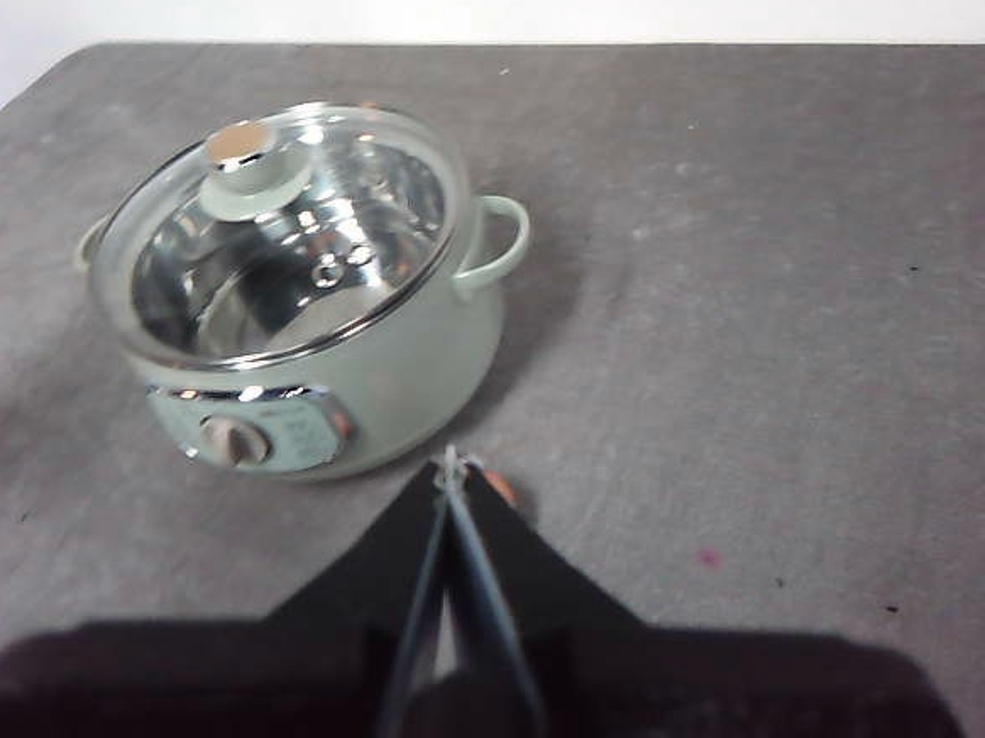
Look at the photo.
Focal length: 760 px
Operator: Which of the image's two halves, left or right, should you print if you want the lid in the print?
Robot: left
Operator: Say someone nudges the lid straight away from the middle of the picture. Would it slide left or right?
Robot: left
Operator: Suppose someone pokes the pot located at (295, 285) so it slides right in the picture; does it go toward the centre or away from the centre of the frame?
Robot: toward the centre
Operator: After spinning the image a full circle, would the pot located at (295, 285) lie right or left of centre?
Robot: left
